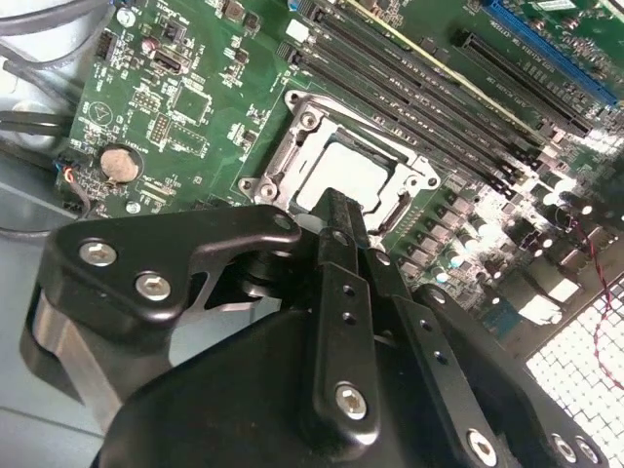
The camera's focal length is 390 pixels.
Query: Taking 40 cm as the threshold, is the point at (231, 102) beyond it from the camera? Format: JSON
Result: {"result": false}
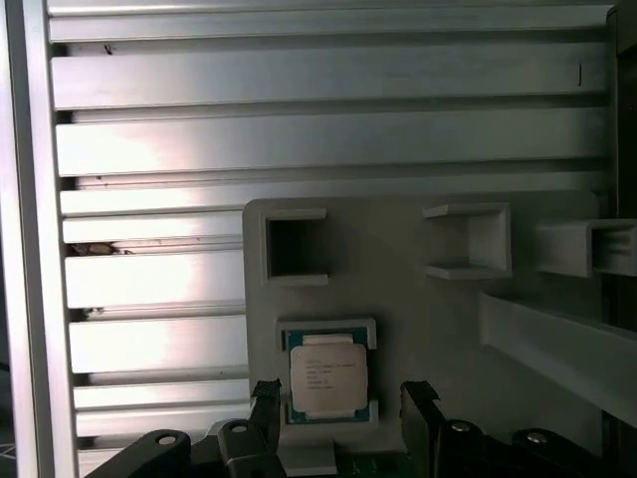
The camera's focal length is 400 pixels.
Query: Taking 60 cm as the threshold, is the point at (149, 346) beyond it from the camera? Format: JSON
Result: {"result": false}
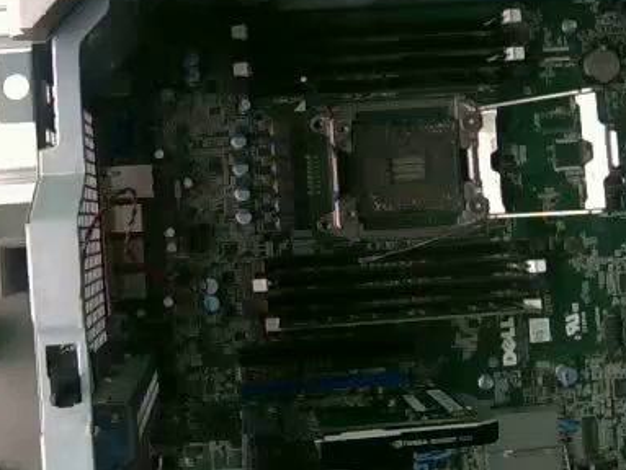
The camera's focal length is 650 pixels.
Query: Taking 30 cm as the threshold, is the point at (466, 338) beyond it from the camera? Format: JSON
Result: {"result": true}
